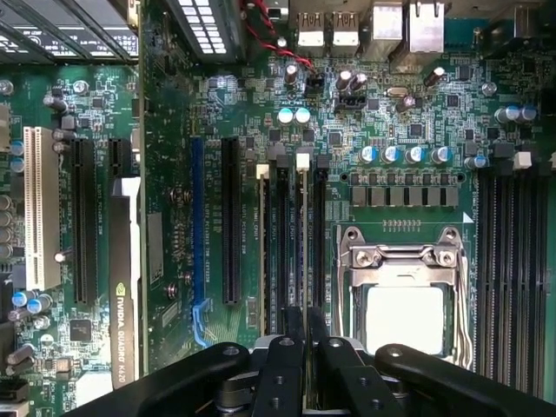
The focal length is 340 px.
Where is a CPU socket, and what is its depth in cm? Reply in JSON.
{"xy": [404, 296], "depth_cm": 18.8}
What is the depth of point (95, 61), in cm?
18.6
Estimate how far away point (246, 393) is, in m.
0.095
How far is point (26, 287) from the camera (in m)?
0.189
